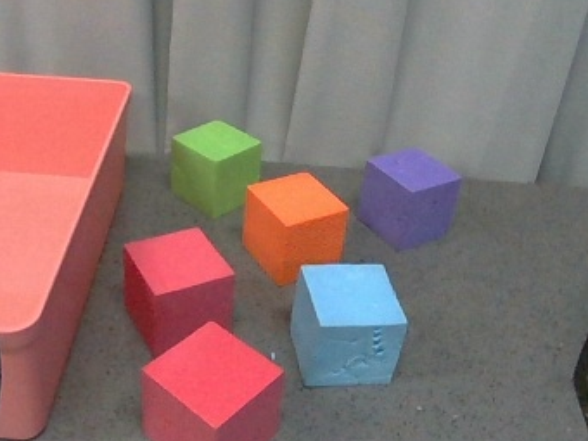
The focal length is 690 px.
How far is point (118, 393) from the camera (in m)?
0.449
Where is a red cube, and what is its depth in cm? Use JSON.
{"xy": [213, 388], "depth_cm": 38.2}
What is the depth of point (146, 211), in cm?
63.5
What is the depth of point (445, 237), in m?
0.628
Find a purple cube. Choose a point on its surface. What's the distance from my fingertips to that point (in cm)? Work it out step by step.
Where the fingertips would meet: at (288, 351), depth ≈ 10.2 cm
Purple cube: at (410, 191), depth ≈ 56.8 cm
Ahead = object depth − fingertip depth = 56.8 − 10.2 = 46.6 cm
Right of the fingertips ≈ 14.8 cm
Down from the fingertips ≈ -4.8 cm
Total distance = √(ahead² + right² + down²) = √(46.6² + 14.8² + (-4.8)²) = 49.1 cm
